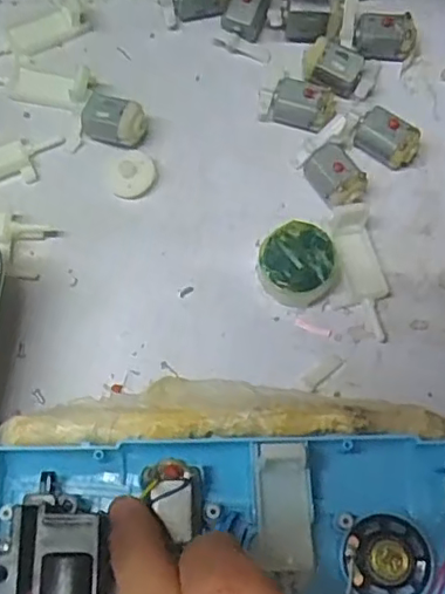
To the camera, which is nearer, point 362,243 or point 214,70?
point 362,243

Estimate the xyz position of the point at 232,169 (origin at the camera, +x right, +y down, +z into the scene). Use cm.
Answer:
(0.5, -6.0, 31.2)

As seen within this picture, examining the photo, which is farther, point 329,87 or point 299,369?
point 329,87

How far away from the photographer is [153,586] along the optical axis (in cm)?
17.3

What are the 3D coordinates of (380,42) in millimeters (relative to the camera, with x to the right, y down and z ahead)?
(76, -123, 324)

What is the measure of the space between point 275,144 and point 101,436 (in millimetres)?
165

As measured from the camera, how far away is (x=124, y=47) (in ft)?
1.089

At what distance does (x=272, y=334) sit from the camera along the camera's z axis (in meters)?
0.284

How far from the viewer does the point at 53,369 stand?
0.900ft

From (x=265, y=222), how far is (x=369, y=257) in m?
0.049

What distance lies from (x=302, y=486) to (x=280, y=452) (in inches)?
0.66

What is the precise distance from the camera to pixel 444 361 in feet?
0.927

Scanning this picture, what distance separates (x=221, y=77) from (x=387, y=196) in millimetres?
100

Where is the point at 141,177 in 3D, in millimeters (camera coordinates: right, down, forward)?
(-37, -55, 300)

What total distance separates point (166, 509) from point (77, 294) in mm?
111

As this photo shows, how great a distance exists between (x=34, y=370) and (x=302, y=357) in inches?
4.49

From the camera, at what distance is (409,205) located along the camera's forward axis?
310 millimetres

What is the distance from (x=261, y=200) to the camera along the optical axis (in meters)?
0.307

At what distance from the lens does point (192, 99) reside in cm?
32.3

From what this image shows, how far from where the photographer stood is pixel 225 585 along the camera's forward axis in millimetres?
154

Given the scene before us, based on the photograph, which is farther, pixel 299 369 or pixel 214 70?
pixel 214 70
